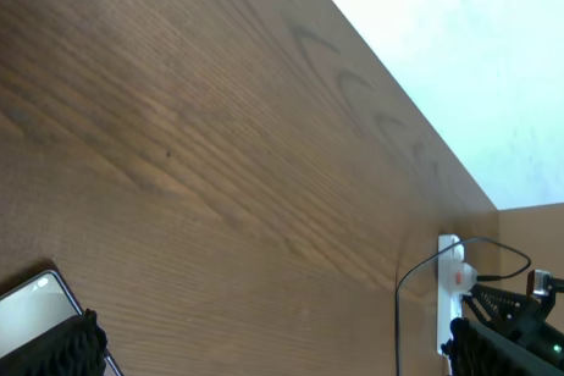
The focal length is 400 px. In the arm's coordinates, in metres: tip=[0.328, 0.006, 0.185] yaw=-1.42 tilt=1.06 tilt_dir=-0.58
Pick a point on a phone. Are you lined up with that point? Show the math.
Phone: pixel (4, 337)
Going straight down, the gripper lands at: (14, 313)
Error right in the image: about -0.002 m
Error up in the image: about -0.012 m
Image right, in the arm's axes = (cos(yaw), sin(yaw)) = (cos(-1.42), sin(-1.42)) = (0.150, -0.989)
Image up, in the arm's axes = (-sin(yaw), cos(yaw)) = (0.989, 0.150)
Move = error right * image right + error up * image up = -0.002 * (0.150, -0.989) + (-0.012) * (0.989, 0.150) = (-0.012, 0.000) m
New position = tip + move = (0.328, 0.006) + (-0.012, 0.000) = (0.316, 0.006) m
Distance to move = sqrt((-0.012)^2 + 0.000^2) = 0.012 m
Lined up (within 0.02 m)? 0.012 < 0.02, so yes
